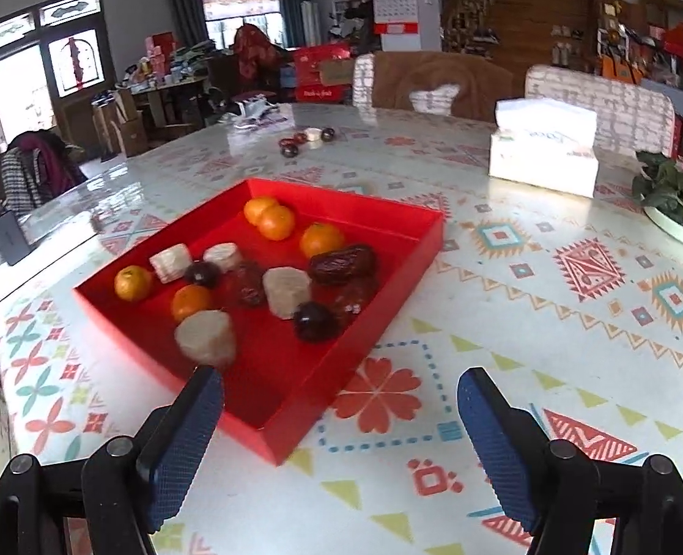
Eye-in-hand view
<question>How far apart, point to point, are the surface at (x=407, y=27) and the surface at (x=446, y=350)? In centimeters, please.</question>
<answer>approx. 271 centimeters</answer>
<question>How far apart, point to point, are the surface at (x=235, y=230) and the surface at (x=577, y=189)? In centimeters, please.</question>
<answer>approx. 40 centimeters</answer>
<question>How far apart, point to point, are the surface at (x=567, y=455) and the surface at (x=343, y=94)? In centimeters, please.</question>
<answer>approx. 293 centimeters</answer>
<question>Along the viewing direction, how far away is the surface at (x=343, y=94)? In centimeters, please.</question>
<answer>approx. 262 centimeters</answer>
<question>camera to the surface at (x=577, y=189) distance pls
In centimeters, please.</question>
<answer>approx. 39 centimeters</answer>
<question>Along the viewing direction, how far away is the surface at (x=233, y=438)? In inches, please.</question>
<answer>approx. 7 inches</answer>
